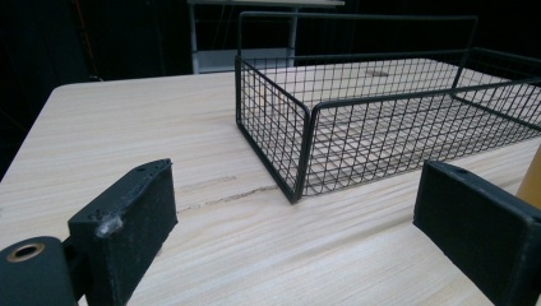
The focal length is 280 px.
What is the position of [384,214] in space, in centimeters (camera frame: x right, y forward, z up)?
(8.7, 21.0, -4.7)

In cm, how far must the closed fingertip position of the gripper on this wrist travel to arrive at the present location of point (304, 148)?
7.5

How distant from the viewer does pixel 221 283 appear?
0.155m

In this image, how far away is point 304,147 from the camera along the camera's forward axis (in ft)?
0.608

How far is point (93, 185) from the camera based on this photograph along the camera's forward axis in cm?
22.3

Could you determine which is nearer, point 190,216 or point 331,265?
point 331,265

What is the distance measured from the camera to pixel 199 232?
18.6 cm

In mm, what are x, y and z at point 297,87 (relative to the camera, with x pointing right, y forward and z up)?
(45, 461, 110)

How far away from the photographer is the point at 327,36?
8.142 ft

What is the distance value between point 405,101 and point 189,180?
1.151ft

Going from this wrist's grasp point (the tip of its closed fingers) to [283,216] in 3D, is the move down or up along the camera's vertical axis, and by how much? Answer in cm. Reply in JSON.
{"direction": "down", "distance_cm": 3.9}

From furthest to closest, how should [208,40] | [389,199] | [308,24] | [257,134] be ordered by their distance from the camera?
[308,24]
[208,40]
[257,134]
[389,199]

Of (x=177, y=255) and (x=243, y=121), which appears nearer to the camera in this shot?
(x=177, y=255)

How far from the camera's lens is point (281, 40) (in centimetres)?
224.7

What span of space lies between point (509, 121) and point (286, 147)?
326mm

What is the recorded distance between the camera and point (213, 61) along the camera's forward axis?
2012mm

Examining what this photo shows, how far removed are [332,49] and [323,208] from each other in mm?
2608

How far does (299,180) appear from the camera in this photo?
0.665 ft

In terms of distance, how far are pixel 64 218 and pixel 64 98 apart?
0.261 meters

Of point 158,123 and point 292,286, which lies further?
point 158,123

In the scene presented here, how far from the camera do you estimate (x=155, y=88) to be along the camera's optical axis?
0.423 m

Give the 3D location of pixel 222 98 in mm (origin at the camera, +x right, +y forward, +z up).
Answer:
(-69, 401, 79)

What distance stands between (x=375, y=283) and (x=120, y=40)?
1.706 metres

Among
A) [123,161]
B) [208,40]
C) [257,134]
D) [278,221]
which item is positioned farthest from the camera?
[208,40]

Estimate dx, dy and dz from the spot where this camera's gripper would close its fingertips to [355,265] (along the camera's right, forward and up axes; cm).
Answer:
(4.2, 5.6, -6.2)

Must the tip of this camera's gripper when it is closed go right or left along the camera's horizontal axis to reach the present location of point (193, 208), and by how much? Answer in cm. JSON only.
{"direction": "left", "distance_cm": 6.7}

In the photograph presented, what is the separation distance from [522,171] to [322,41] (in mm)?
2457
